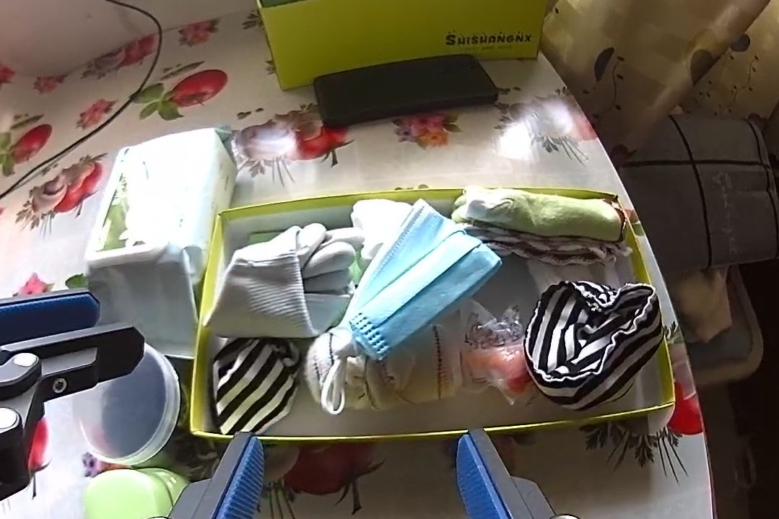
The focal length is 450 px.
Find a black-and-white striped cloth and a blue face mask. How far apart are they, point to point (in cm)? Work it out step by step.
Black-and-white striped cloth: at (593, 335), depth ≈ 22.0 cm
Blue face mask: at (432, 267), depth ≈ 21.2 cm
Gap across the image ≈ 9.9 cm
Depth gap = 22.0 - 21.2 = 0.8 cm
Total distance = sqrt(gap across the image^2 + depth gap^2) = sqrt(9.9^2 + 0.8^2) = 9.9 cm
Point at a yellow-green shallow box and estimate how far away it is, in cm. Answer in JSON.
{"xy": [320, 35], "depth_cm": 34.1}
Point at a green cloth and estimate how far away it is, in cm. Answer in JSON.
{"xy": [544, 214], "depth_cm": 24.2}
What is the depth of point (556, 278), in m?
0.253
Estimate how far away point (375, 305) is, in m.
0.206
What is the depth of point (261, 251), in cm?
23.8
